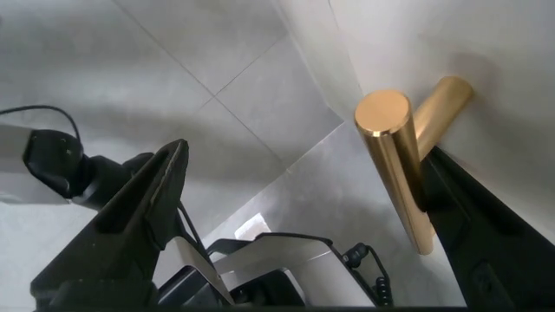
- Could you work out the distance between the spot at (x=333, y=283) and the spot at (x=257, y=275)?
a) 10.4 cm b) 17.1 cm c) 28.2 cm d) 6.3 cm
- b
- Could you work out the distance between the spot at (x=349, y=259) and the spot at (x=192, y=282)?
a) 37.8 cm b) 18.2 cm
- a
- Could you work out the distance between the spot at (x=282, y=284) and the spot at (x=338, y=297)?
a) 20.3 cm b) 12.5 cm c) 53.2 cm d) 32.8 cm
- b
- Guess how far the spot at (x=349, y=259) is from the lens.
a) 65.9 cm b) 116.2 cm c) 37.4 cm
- a
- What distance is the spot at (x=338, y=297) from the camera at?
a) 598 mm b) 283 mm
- a
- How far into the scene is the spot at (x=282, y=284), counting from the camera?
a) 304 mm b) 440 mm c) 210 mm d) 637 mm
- d
